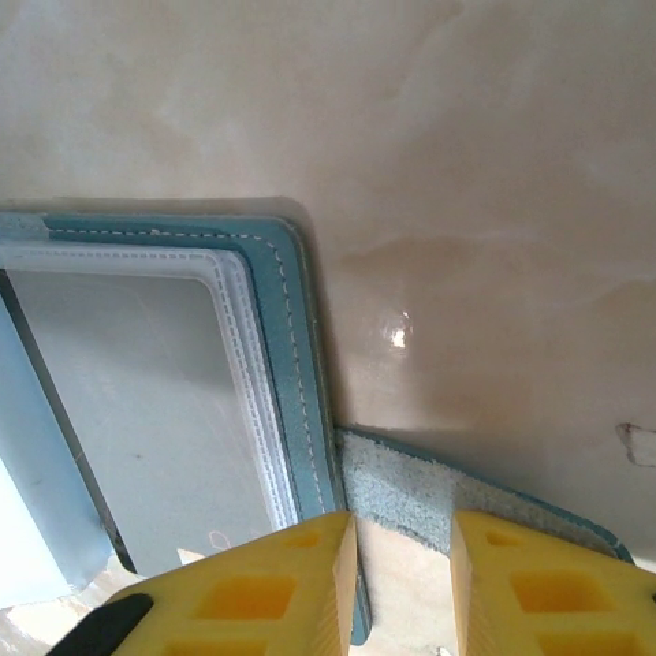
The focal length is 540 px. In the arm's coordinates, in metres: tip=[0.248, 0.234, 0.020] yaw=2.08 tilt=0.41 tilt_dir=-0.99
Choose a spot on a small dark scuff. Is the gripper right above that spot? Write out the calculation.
Small dark scuff: at (648, 447)
Going straight down, the gripper lands at: (421, 504)
Error right in the picture ≈ 0.034 m
Error up in the picture ≈ 0.022 m
Picture right, in the arm's axes = (cos(yaw), sin(yaw)) = (cos(2.08), sin(2.08)) = (-0.487, 0.873)
Picture up, in the arm's axes = (-sin(yaw), cos(yaw)) = (-0.873, -0.487)
Move = error right × picture right + error up × picture up = 0.034 × (-0.487, 0.873) + 0.022 × (-0.873, -0.487) = (-0.036, 0.019) m
Goal = tip + move = (0.248, 0.234) + (-0.036, 0.019) = (0.212, 0.253) m
Distance to move = √((-0.036)² + 0.019²) = 0.041 m
Lined up (within 0.02 m)? 0.041 ≥ 0.02, so no
